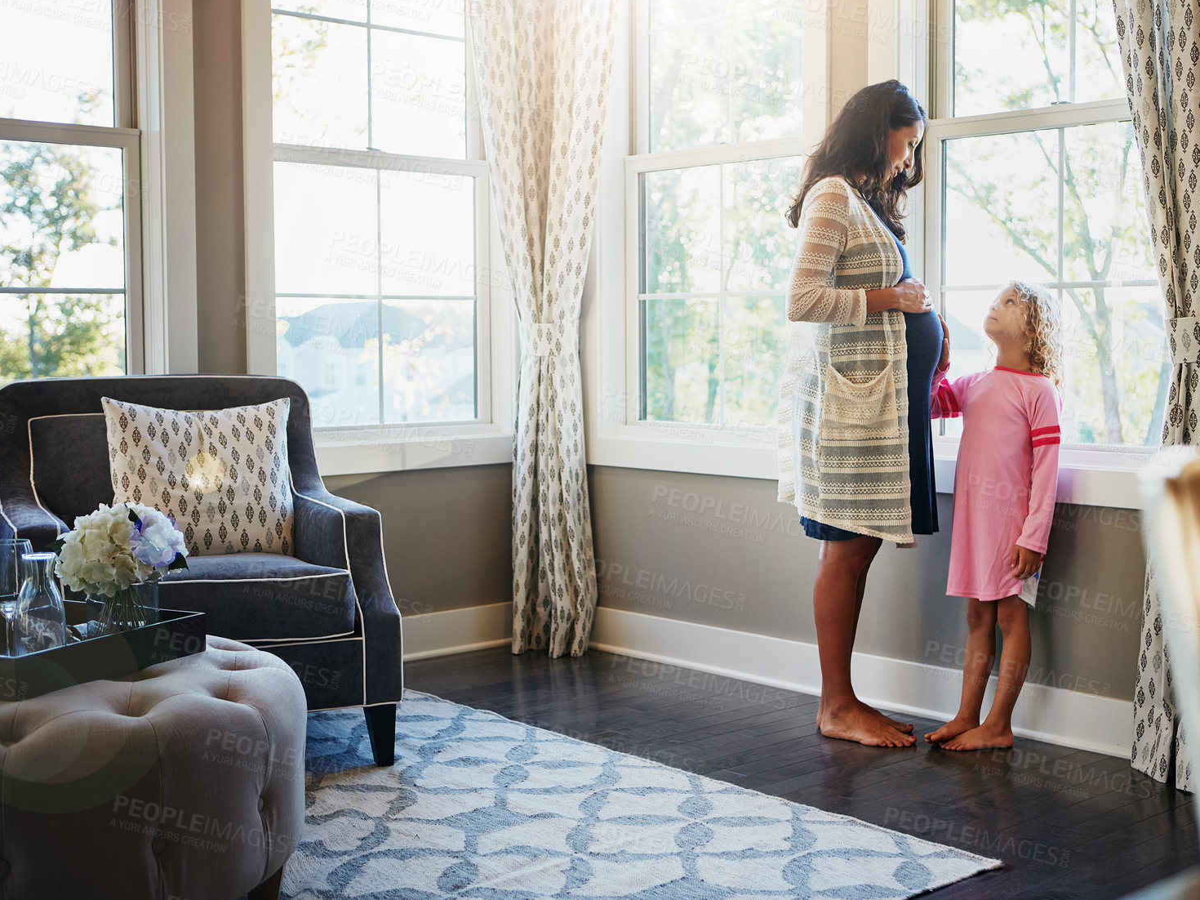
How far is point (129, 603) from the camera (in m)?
2.334
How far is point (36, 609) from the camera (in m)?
2.248
